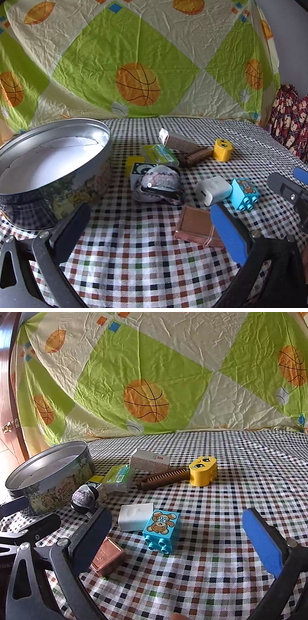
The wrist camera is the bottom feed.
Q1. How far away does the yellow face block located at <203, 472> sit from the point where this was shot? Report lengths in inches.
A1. 10.1 in.

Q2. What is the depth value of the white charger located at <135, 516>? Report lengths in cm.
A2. 18.8 cm.

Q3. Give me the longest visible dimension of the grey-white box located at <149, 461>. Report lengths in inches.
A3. 3.0 in.

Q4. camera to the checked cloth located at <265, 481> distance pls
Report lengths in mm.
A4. 254 mm.

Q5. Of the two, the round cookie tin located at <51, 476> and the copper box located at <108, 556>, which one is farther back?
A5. The round cookie tin.

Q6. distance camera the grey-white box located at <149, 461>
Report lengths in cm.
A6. 29.7 cm.

